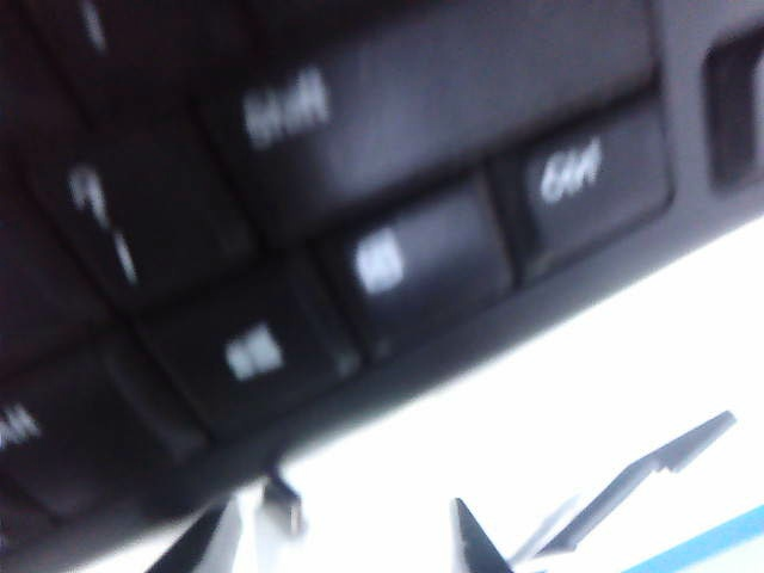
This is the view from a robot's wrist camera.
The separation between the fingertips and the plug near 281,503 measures 1 cm.
